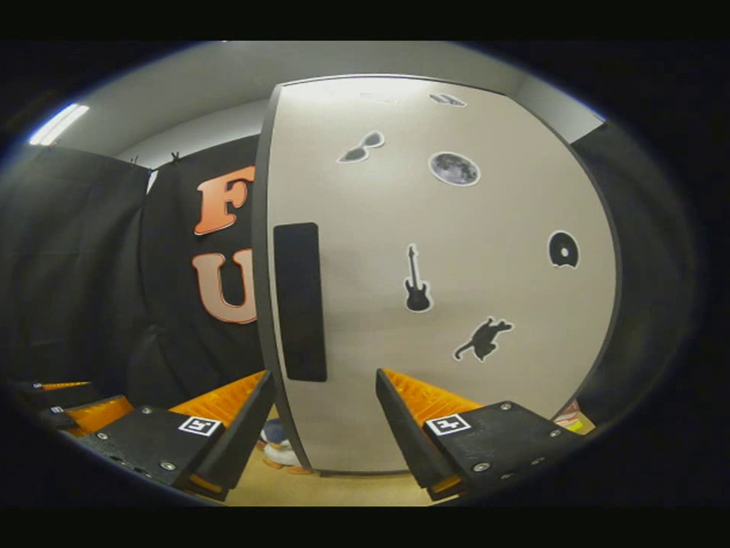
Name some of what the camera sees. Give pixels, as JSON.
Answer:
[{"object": "black vertical handle", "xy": [299, 301]}]

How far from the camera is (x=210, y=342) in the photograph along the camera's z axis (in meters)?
0.629

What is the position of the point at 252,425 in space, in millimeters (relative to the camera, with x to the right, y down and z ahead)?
(-49, 81, 84)

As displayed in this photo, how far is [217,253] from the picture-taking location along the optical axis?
680mm

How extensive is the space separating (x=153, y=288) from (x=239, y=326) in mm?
353

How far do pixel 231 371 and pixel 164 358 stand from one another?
254 millimetres

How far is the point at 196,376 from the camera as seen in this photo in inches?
23.55

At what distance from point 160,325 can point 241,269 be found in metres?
0.367

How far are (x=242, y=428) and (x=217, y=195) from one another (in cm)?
84.7

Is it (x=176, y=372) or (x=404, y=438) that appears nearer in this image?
(x=404, y=438)

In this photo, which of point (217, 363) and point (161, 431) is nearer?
point (161, 431)

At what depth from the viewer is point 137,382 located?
506 millimetres

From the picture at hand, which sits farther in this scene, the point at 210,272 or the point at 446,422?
the point at 210,272

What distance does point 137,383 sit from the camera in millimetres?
505

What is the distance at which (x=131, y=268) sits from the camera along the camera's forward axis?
1.757ft

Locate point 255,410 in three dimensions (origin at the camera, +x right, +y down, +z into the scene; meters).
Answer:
(-0.051, 0.077, 0.093)

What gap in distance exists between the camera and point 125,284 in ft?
1.704

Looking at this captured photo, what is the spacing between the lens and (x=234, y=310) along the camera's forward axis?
0.691 m
